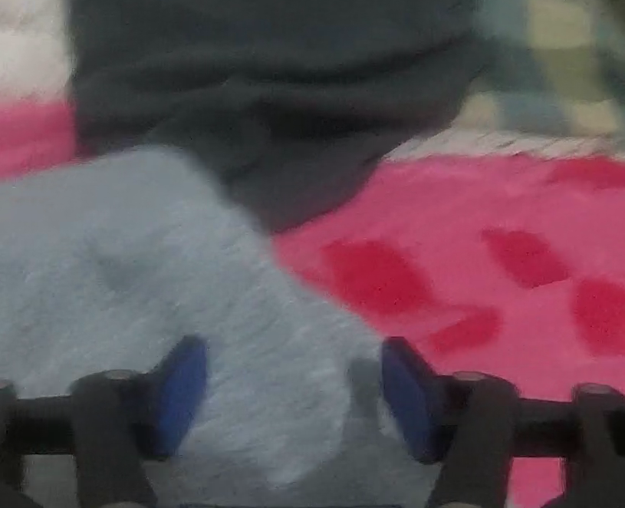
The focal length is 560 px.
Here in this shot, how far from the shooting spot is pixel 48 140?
0.261 meters

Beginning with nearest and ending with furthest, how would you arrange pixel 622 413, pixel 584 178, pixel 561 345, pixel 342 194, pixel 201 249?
pixel 622 413 < pixel 201 249 < pixel 561 345 < pixel 342 194 < pixel 584 178

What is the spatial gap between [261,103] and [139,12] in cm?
8.9

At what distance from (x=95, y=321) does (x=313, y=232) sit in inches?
5.69

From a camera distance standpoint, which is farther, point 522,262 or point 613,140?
point 613,140

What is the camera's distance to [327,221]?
28.1 cm

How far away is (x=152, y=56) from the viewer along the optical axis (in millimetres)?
268

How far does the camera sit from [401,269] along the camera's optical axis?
265mm

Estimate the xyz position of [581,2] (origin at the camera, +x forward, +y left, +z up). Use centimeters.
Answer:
(41.1, -23.0, 20.7)

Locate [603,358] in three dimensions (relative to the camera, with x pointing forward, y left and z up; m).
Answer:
(0.250, -0.142, -0.053)

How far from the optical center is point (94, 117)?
252 mm

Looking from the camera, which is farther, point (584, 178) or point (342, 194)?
point (584, 178)

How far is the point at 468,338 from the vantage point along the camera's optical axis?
0.789ft

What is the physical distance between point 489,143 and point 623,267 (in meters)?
0.117

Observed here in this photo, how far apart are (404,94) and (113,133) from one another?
0.154m

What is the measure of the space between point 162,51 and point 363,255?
14.4cm

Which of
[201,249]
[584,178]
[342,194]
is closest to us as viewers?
[201,249]

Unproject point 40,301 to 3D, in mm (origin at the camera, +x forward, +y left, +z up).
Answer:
(142, 73, -14)

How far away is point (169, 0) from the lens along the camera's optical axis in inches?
11.14

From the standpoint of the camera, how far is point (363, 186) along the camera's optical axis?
298mm

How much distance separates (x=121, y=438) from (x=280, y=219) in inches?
7.75

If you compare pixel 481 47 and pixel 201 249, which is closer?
pixel 201 249

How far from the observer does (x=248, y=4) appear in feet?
0.973
